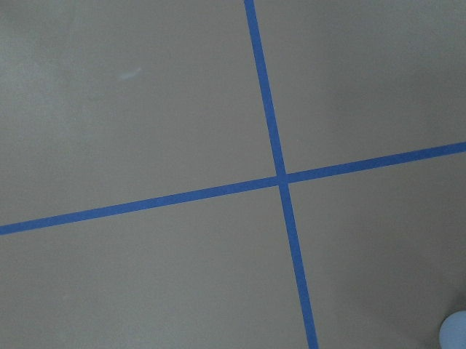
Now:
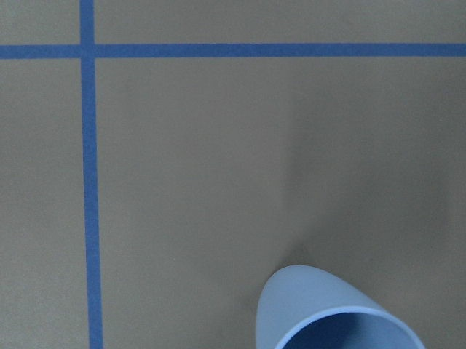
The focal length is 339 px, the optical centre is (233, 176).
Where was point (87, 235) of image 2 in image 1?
[302, 309]
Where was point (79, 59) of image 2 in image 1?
[277, 186]
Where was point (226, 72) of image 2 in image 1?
[383, 177]
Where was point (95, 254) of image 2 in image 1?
[310, 323]
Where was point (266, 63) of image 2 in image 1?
[410, 166]
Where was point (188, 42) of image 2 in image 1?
[352, 161]
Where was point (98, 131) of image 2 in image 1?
[298, 234]
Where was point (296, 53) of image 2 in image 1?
[432, 155]
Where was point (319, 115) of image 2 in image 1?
[457, 197]
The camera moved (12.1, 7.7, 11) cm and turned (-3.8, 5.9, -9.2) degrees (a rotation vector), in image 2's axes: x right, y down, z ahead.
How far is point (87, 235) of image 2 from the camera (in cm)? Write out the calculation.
In image 1: (302, 309)
Lens distortion: small
Corrected for the turn = (302, 309) rotated by (3.8, -5.9, 9.2) degrees = (246, 288)
Shift in x = 246 - 87 = 159 px
Pixels from centre = 246 - 233 = 13 px
Depth = (focal length * move right - pixels from centre * move ahead) / shift = (339 * 12.1 - 13 * 11) / 159 = (4101.9 - 143) / 159 = 3958.9 / 159 = 24.9 cm
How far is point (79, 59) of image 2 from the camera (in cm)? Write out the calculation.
In image 1: (277, 186)
Lens distortion: small
Corrected for the turn = (277, 186) rotated by (3.8, -5.9, 9.2) degrees = (242, 168)
Shift in x = 242 - 79 = 163 px
Pixels from centre = 242 - 233 = 9 px
Depth = (focal length * move right - pixels from centre * move ahead) / shift = (339 * 12.1 - 9 * 11) / 163 = (4101.9 - 99) / 163 = 4002.9 / 163 = 24.6 cm
